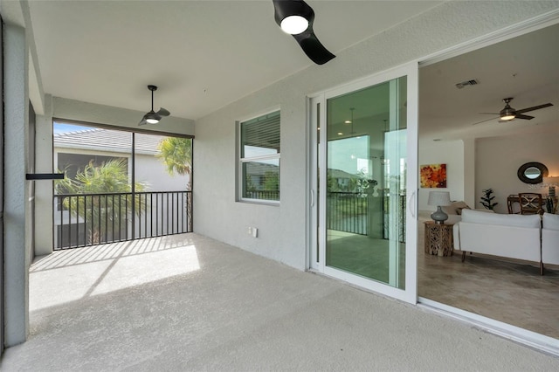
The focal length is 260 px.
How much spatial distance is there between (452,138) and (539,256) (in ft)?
18.0

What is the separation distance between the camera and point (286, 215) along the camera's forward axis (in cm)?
354

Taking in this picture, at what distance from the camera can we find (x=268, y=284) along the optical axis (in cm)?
287

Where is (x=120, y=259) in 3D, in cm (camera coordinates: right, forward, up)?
(-225, 376, -105)

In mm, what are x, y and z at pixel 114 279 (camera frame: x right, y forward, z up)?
(-1886, 3033, -1066)

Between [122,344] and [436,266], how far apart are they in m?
3.54

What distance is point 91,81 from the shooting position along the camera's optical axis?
11.7 ft

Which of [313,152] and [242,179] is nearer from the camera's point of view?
[313,152]

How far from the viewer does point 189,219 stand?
5.95 meters

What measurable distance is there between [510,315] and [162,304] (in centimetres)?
296

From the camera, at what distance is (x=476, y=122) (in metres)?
5.78

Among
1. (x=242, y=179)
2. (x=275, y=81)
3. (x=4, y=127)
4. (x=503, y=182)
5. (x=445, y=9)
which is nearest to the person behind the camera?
(x=4, y=127)

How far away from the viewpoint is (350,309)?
2283mm

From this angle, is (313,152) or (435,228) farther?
(435,228)

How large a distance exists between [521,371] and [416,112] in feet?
6.16

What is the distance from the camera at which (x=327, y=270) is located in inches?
122

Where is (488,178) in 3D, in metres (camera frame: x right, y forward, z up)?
(5.93, 7.51, 0.21)

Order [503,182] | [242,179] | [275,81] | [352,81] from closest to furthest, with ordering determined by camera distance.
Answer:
[352,81], [275,81], [242,179], [503,182]

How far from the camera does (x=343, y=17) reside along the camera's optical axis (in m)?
2.26

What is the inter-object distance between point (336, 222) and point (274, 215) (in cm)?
100

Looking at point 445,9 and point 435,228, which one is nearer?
point 445,9

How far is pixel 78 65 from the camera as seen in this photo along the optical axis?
3076 mm

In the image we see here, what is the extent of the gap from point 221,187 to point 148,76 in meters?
2.14
